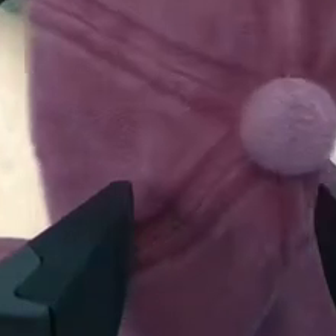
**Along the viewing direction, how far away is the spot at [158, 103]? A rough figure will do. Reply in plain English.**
From the lens, the spot at [158, 103] is about 12 cm away.

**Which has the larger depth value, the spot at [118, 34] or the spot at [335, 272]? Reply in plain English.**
Between the spot at [335, 272] and the spot at [118, 34], the one that lies farther from the camera is the spot at [118, 34].

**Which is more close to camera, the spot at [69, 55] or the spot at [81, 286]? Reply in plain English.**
The spot at [69, 55] and the spot at [81, 286] differ in depth, and the closer of them is the spot at [81, 286].

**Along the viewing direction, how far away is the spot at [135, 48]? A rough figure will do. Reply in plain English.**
The depth of the spot at [135, 48] is 12 cm.

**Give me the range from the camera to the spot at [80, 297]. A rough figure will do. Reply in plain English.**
From the lens, the spot at [80, 297] is about 7 cm away.

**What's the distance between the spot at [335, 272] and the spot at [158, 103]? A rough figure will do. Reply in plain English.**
The vector from the spot at [335, 272] to the spot at [158, 103] has a length of 6 cm.

